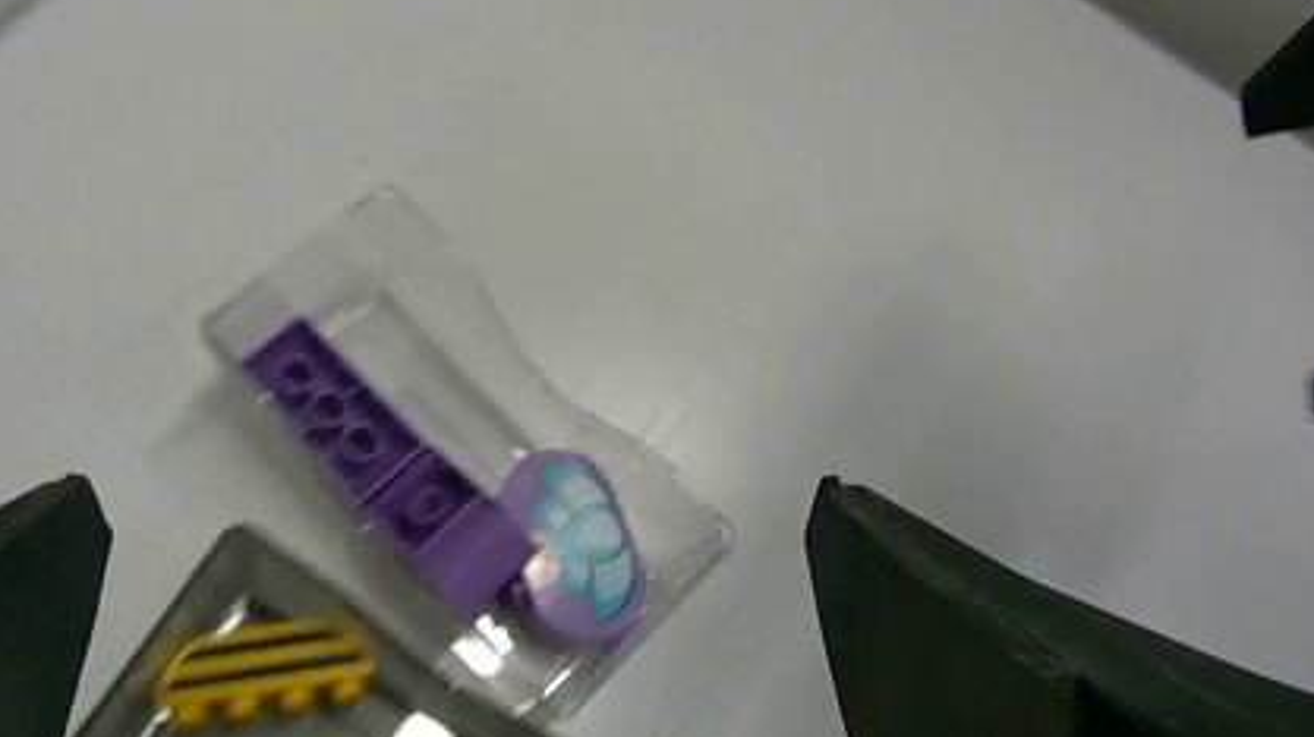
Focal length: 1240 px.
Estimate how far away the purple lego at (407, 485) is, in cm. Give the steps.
Real span ≈ 11.5 cm
Endpoints: (265, 343), (505, 584)
Apparent span = √((505 − 265)² + (584 − 343)²) = 340 px
Distance from the camera = focal length × real span / apparent span = 1240 × 11.5 / 340 = 41.9 cm
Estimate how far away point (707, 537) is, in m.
0.440
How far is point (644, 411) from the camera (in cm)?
45.5
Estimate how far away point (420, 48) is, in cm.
50.1
